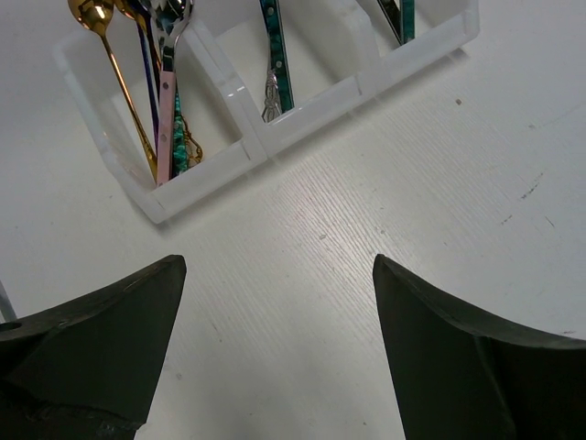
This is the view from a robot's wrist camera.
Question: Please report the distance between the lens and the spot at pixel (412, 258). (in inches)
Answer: 13.0 inches

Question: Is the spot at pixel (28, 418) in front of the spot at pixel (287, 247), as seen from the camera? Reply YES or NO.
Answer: YES

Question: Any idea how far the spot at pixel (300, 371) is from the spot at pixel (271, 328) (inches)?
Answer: 1.8 inches

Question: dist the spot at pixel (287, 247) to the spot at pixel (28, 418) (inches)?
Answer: 11.0 inches

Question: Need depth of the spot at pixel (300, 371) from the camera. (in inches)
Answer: 12.3 inches

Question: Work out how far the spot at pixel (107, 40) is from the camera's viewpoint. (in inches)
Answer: 13.1 inches

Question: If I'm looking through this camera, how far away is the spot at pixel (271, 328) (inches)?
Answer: 12.7 inches

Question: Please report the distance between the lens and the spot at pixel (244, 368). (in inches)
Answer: 12.5 inches

